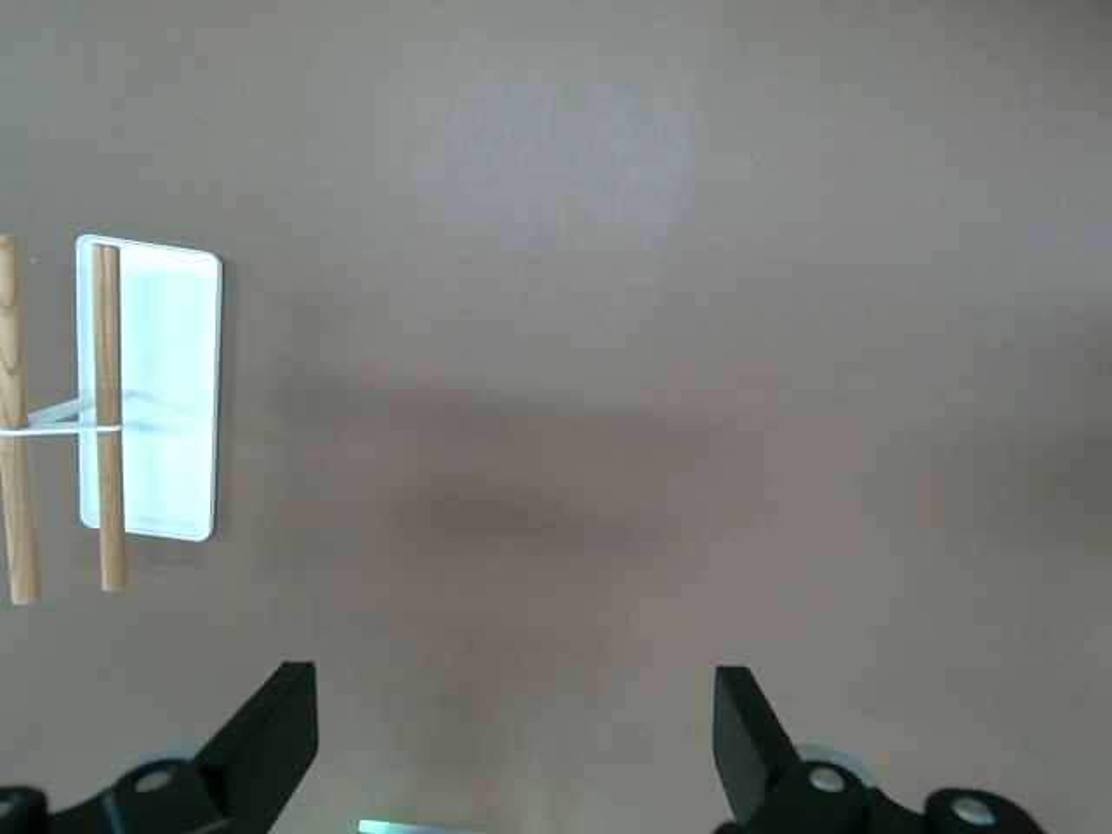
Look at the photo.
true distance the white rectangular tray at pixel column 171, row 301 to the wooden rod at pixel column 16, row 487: 0.172 m
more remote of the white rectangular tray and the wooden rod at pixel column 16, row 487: the white rectangular tray
